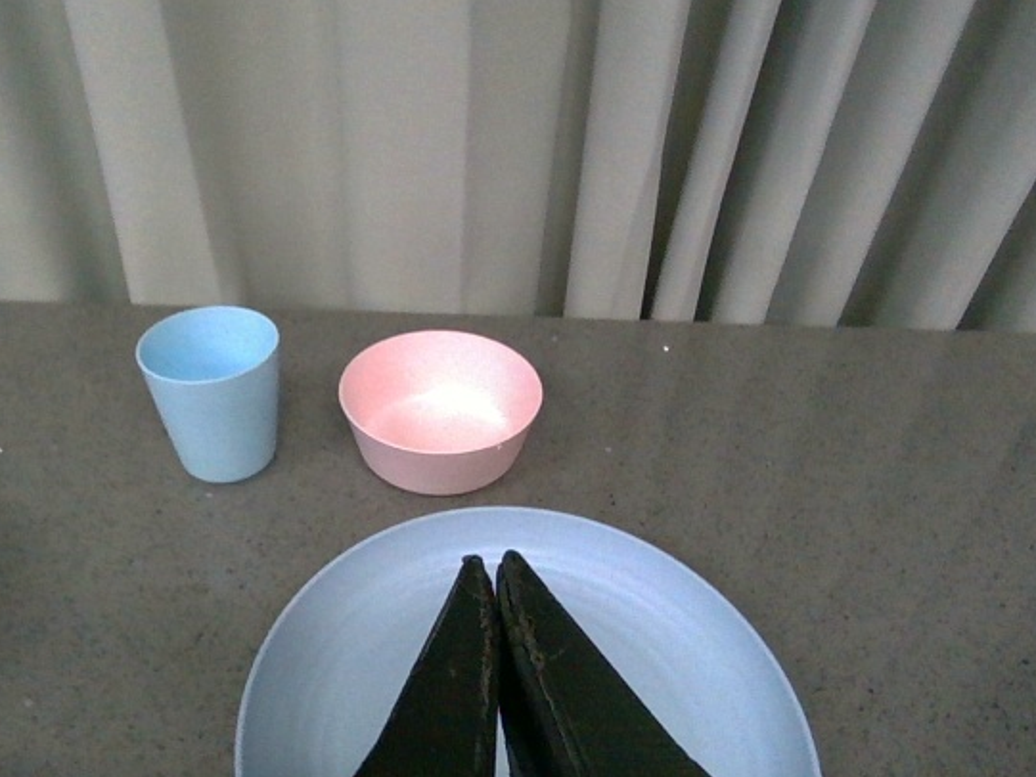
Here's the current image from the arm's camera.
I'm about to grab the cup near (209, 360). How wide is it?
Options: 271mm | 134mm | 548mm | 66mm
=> 66mm
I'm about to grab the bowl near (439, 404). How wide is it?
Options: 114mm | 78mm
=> 114mm
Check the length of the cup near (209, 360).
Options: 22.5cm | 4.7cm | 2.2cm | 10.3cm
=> 10.3cm
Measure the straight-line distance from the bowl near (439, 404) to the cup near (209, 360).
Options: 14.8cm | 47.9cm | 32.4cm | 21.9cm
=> 14.8cm
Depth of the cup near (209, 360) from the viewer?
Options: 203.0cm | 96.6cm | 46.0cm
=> 46.0cm
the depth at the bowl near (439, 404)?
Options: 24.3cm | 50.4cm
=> 50.4cm
